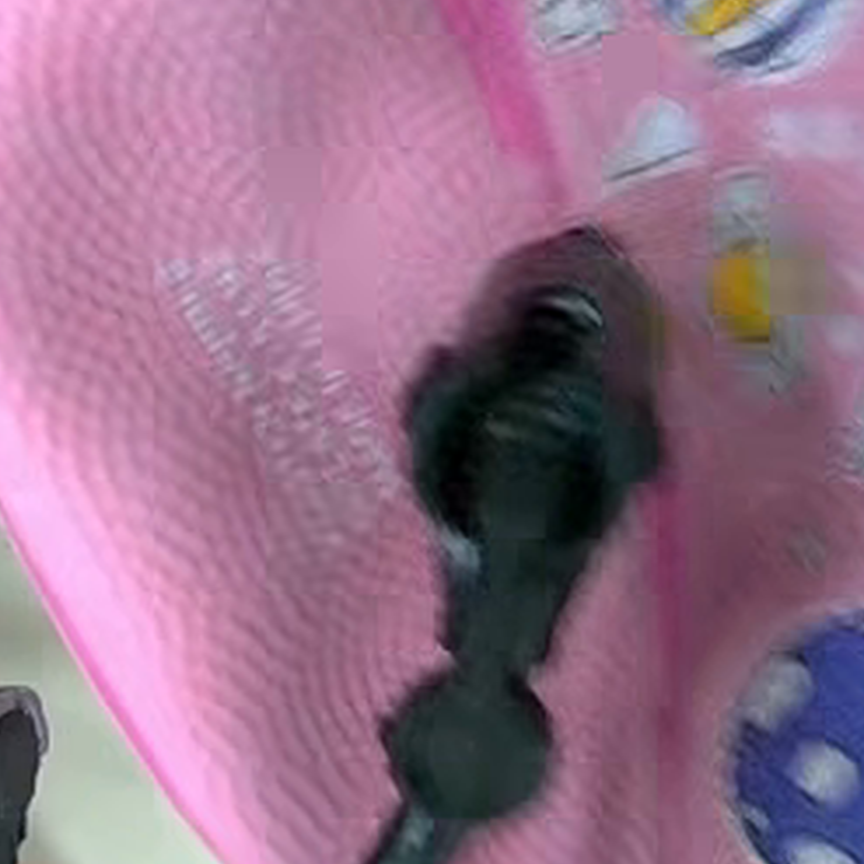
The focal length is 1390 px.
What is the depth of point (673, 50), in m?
0.11
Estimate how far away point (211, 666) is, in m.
0.13
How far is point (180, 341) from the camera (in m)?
0.13
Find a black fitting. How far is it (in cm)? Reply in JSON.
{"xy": [536, 414], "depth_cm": 9.1}
